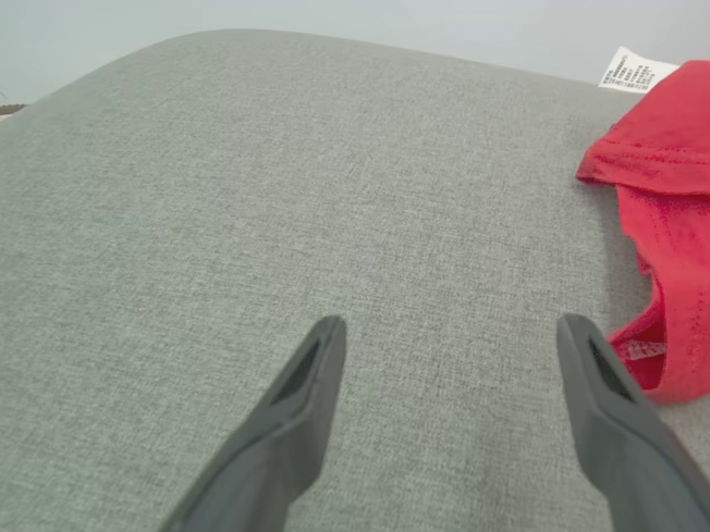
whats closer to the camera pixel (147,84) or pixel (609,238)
Pixel (609,238)

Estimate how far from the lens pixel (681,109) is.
19.3 centimeters

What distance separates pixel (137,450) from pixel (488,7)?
51.0 centimeters

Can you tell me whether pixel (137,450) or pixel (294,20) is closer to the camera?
Pixel (137,450)

